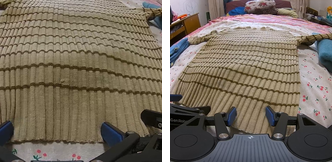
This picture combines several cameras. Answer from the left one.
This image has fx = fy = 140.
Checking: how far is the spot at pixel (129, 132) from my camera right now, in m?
It's about 0.098 m away.
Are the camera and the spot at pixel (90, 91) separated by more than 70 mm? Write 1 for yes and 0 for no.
1
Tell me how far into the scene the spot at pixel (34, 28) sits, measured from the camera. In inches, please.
9.0 in from the camera.
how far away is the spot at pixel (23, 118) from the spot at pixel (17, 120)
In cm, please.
They're about 0.7 cm apart.
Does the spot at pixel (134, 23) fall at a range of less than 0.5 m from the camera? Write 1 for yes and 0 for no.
1
